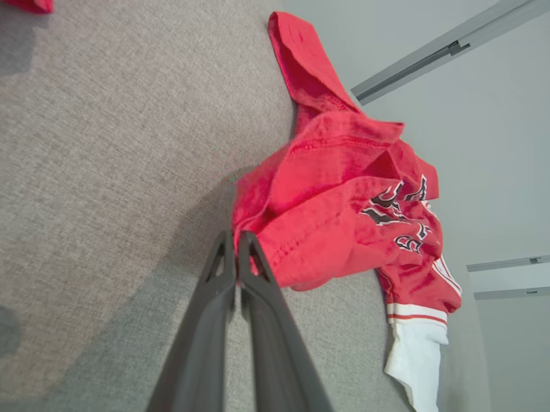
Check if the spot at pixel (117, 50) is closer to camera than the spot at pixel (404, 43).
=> Yes
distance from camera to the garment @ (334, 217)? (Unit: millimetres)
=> Approximately 147 mm
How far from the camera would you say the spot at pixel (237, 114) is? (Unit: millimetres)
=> Approximately 178 mm
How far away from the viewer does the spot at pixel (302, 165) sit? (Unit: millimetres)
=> Approximately 152 mm
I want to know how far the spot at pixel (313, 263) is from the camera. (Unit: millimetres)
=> Approximately 130 mm
